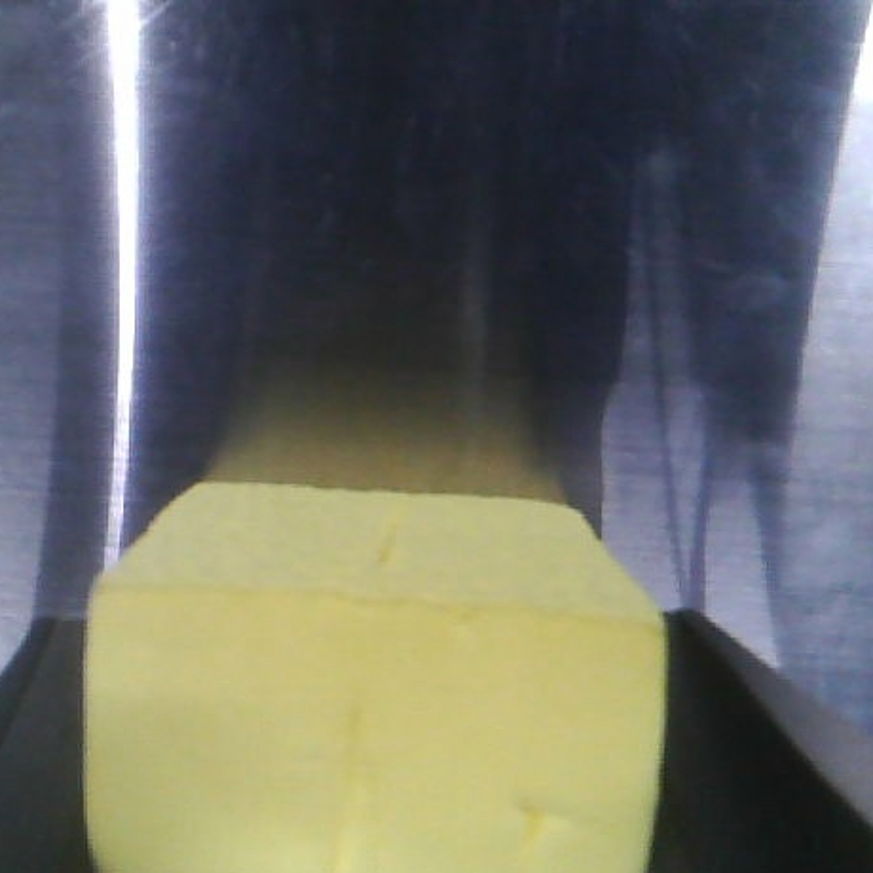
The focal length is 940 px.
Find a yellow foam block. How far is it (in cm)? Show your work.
Pixel: (369, 701)
Edge pixels: (88, 697), (663, 697)
Size in the image = 663 − 88 = 575 px
Physical size ≈ 4.9 cm
Distance = focal length × physical size / size in the image = 940 × 4.9 / 575 = 8.0 cm
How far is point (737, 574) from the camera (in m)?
0.15
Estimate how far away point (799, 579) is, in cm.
14.6
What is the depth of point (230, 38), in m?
0.13
